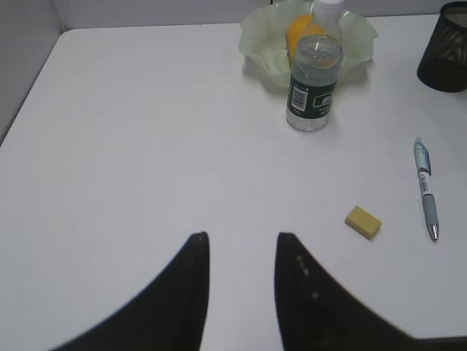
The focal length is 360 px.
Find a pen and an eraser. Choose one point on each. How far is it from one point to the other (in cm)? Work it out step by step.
Pen: at (425, 190), depth ≈ 41.2 cm
Eraser: at (363, 221), depth ≈ 38.5 cm
Difference in the image plane ≈ 8.7 cm
Depth difference = 41.2 - 38.5 = 2.7 cm
Total distance = √(difference in the image plane² + depth difference²) = √(8.7² + 2.7²) = 9.1 cm
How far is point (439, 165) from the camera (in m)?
0.445
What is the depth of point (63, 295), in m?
0.354
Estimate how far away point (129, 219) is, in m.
0.408
